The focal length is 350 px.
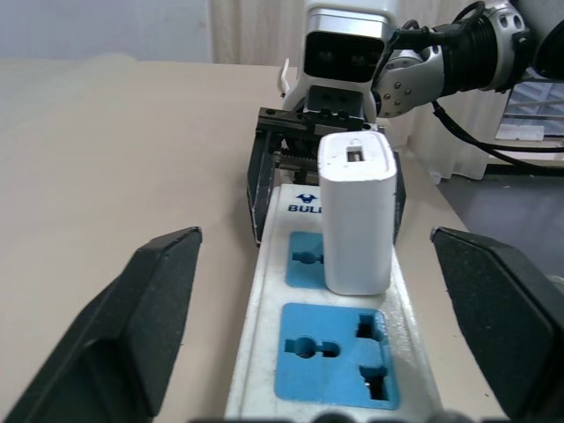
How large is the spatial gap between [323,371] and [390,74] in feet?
0.77

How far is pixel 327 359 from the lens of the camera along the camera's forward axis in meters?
0.10

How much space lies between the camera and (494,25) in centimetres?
24.9

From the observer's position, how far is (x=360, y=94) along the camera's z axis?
0.688 ft

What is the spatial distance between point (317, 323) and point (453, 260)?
4.5 centimetres

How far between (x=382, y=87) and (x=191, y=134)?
0.587ft

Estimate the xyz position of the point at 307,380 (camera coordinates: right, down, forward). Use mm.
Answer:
(7, 46, 95)

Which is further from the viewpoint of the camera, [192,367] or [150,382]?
[192,367]

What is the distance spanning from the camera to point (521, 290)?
0.216 ft

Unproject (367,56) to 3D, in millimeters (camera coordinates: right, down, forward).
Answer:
(45, -81, 179)

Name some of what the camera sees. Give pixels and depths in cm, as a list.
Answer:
- white charger [355,211]: 10.2 cm

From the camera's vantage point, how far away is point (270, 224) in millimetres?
158

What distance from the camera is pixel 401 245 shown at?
0.21 meters

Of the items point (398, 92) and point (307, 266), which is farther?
point (398, 92)

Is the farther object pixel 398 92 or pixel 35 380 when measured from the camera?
pixel 398 92

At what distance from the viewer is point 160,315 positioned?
7.3cm

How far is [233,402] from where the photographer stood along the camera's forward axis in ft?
0.30

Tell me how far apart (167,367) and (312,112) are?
0.16 meters
